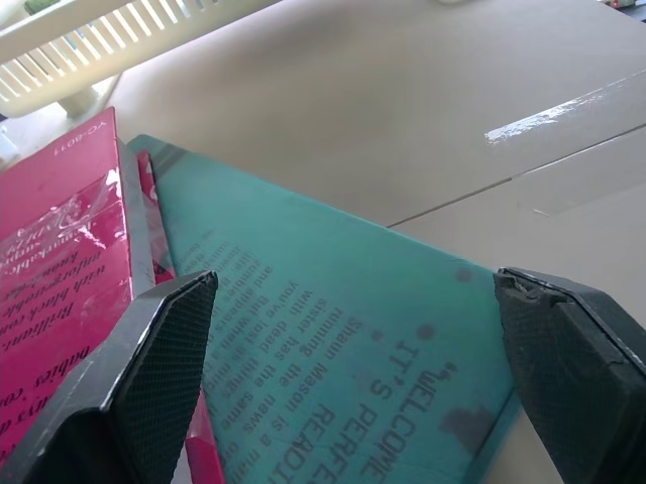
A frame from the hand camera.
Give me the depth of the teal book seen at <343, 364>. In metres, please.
0.102 metres.

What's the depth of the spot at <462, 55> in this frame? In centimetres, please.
19.4 centimetres.

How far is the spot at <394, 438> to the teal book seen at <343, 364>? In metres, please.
0.021 metres.

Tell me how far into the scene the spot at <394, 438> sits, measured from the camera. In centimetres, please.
8.8 centimetres.

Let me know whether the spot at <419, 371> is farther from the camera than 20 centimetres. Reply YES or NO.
NO.

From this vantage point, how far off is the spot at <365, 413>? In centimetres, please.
9.3 centimetres.

